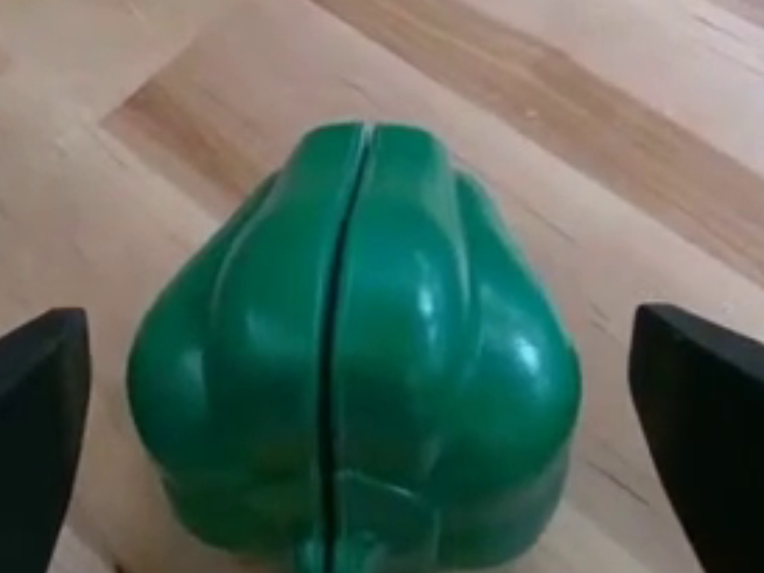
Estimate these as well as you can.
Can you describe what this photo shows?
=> A glossy green plastic toy shaped like a bell pepper sits on a light wooden surface, with a dark seam running down its middle. Two black gripper fingers come in from the left and right edges of the view.
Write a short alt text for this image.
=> A shiny green toy pepper on a wooden surface between two black gripper fingers.
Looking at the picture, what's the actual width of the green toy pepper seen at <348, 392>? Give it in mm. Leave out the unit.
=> 48
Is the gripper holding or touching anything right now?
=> No, its fingers are open, with a visible gap on both sides of the object between them.
